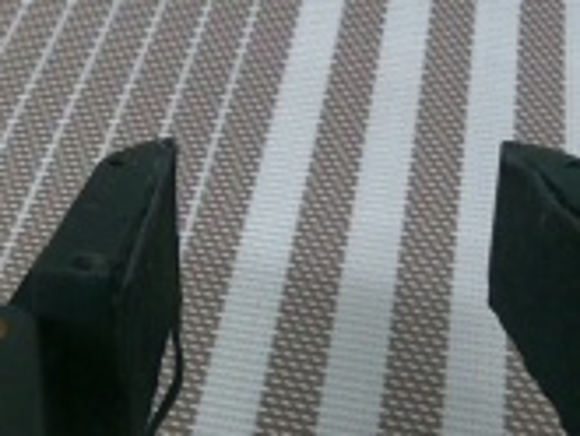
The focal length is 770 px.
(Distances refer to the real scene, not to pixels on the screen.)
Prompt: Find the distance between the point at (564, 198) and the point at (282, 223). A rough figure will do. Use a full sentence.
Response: The point at (282, 223) lies at a distance from the point at (564, 198) of about 90 millimeters.

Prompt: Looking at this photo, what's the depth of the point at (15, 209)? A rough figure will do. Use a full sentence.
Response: The distance between the lens and the point at (15, 209) is 173 millimeters.

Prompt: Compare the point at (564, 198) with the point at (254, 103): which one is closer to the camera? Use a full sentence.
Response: When the point at (564, 198) and the point at (254, 103) are compared by distance to the camera, the closer is the point at (564, 198).

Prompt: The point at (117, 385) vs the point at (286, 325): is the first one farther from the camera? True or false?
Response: false

